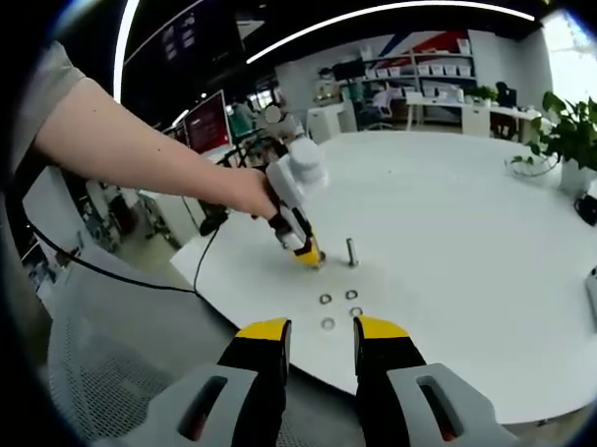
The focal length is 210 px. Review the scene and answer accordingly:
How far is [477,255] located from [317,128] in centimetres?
369.9

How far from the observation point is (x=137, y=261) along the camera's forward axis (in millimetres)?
2431

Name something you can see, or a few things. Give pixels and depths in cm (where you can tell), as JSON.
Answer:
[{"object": "stud", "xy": [351, 251], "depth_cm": 32.9}, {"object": "washers", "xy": [326, 299], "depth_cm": 31.1}, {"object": "black cable", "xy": [131, 280]}, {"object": "mesh chair", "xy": [111, 384]}, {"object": "potted plant", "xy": [573, 139]}]

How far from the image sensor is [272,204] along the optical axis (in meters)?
0.28

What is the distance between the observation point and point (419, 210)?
0.41 meters

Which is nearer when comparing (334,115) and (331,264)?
(331,264)

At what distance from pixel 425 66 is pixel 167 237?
6168 millimetres

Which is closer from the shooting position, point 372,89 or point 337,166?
point 337,166

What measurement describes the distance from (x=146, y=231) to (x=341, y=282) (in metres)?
4.24

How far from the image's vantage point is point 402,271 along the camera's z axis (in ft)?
0.99

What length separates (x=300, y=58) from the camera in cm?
430.8

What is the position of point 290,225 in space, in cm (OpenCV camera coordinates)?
(-1.1, 0.3, 28.8)

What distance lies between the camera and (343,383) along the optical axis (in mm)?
194

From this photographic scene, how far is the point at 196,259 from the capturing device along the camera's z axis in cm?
52.5

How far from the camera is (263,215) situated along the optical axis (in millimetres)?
278

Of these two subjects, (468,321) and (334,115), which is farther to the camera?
(334,115)

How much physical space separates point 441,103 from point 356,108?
6.732 ft

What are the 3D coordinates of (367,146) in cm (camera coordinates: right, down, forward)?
(30.7, -35.0, 86.4)
